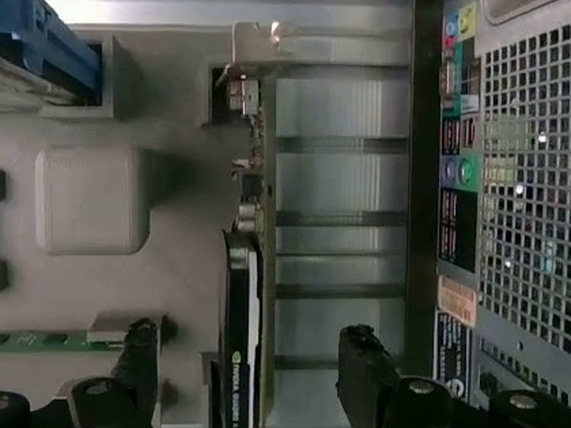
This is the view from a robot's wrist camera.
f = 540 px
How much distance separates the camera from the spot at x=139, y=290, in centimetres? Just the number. 27.8
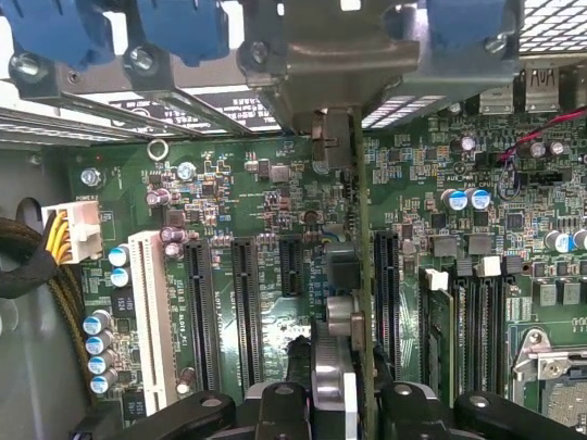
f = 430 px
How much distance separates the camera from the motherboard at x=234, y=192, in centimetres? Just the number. 18.6
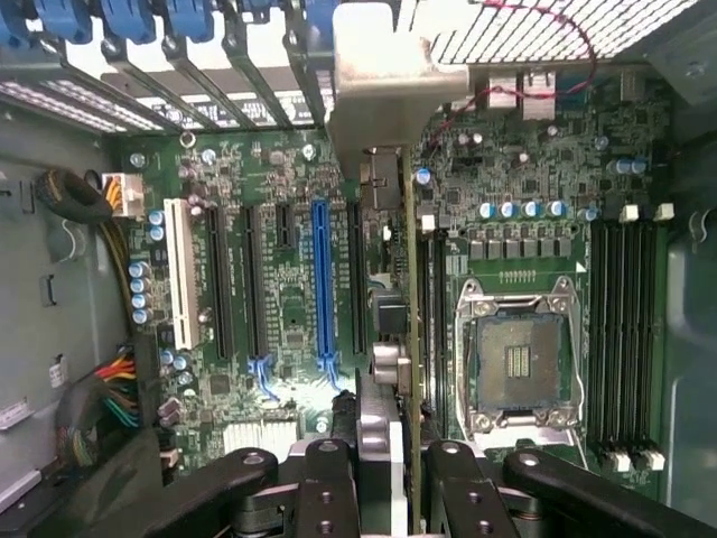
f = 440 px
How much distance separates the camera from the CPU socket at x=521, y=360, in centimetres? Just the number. 26.7
